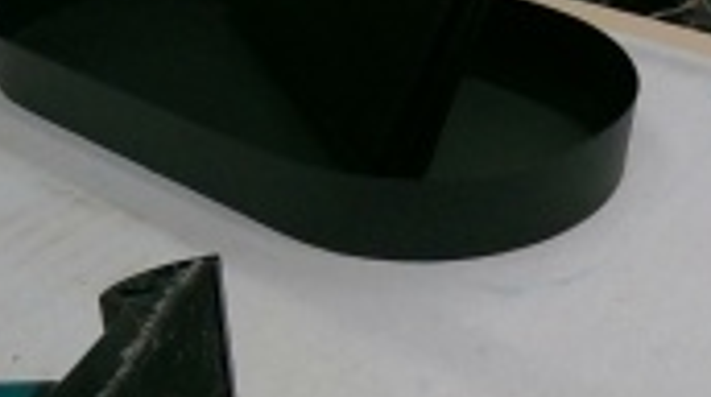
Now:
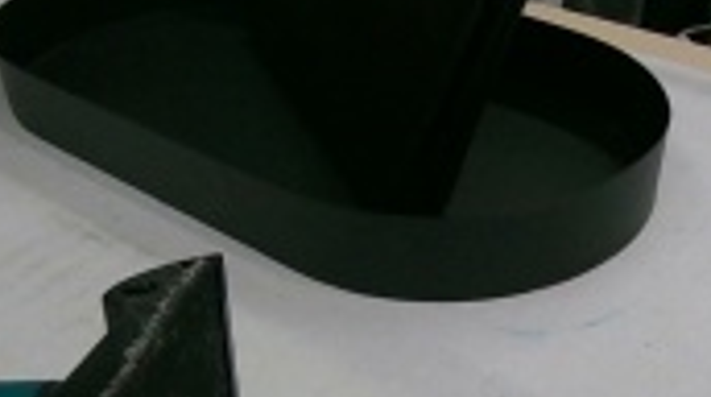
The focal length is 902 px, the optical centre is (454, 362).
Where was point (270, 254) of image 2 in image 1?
[256, 217]
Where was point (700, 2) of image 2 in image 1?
out of view
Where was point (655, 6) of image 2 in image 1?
out of view
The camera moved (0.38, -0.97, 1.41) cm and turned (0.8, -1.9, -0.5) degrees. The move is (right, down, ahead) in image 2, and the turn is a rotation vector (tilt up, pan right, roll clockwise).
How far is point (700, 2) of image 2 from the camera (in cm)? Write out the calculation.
In image 1: out of view, so can't triangulate
Estimated depth: about 164.8 cm
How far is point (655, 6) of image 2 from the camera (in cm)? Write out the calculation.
In image 1: out of view, so can't triangulate
Estimated depth: about 156.1 cm
